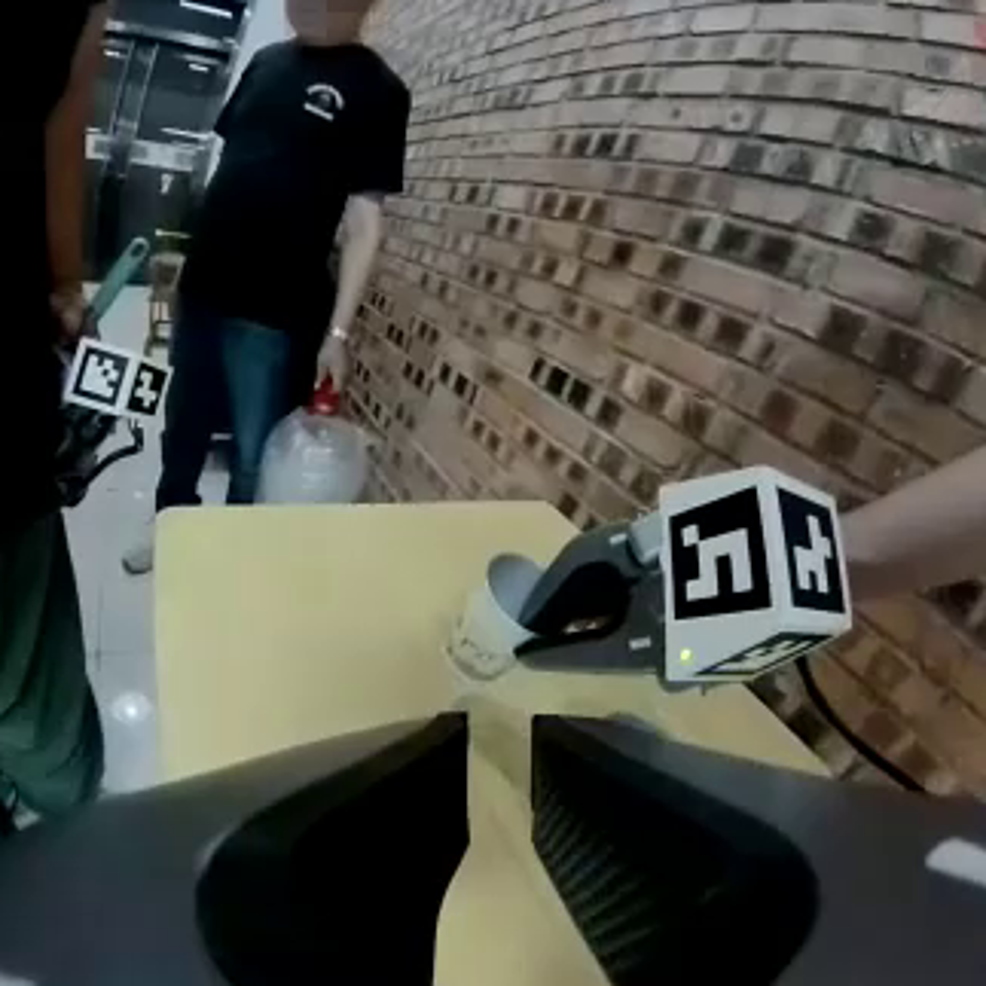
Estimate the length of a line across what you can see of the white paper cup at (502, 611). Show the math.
True size ≈ 9.8 cm
Edges: (468, 673), (530, 561)
Size in pixels = √((530 - 468)² + (673 - 561)²) = 128 px
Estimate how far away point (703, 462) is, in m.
0.598
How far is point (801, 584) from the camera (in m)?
0.167
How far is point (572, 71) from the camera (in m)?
0.734
